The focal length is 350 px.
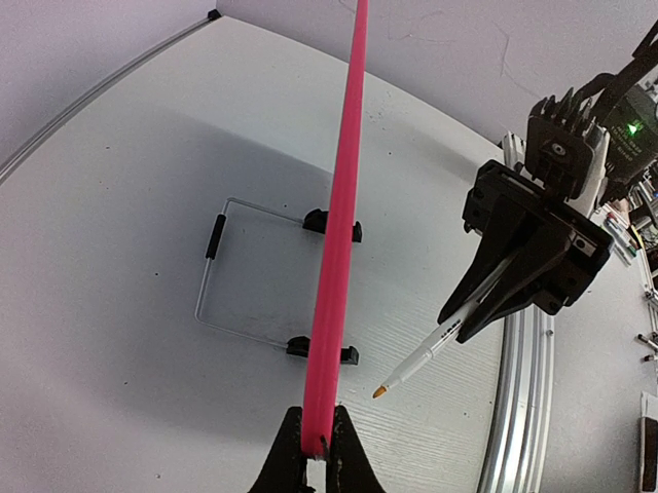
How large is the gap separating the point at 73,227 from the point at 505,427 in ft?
1.896

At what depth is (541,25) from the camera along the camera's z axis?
49.3 cm

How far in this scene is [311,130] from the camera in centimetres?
53.2

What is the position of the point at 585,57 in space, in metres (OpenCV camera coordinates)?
(0.532, -0.368, 0.494)

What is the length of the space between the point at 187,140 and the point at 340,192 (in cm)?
43.2

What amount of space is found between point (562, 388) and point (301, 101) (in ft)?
2.063

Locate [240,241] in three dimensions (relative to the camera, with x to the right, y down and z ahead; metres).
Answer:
(-0.093, 0.002, 0.397)

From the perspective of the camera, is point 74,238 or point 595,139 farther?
point 74,238

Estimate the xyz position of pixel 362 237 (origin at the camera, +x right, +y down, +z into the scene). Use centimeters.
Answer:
(5.4, -0.3, 45.0)

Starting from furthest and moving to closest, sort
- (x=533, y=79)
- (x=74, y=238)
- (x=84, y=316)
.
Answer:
(x=533, y=79), (x=74, y=238), (x=84, y=316)

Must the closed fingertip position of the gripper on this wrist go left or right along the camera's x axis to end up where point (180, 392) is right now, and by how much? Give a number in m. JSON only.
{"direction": "left", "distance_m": 0.134}

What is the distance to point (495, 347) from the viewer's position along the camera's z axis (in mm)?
419

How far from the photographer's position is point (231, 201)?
423 millimetres

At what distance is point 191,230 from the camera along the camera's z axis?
0.387 m

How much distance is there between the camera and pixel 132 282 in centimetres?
33.5

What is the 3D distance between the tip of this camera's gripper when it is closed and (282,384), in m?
0.254

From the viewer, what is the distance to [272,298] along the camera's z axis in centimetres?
37.3

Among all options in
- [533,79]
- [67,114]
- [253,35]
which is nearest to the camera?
[67,114]

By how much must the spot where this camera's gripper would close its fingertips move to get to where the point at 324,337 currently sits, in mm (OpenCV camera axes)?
(0, -31, -22)

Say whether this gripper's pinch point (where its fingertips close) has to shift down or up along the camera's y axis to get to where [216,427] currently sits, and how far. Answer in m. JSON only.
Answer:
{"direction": "down", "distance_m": 0.124}

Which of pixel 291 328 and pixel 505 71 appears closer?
pixel 291 328

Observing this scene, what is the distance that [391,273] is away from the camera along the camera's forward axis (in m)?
0.433

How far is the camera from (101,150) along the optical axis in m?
0.407

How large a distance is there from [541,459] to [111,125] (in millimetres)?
761

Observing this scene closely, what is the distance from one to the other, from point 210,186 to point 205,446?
0.302m

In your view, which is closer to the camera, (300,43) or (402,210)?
(402,210)

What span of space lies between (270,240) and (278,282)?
5.4 cm
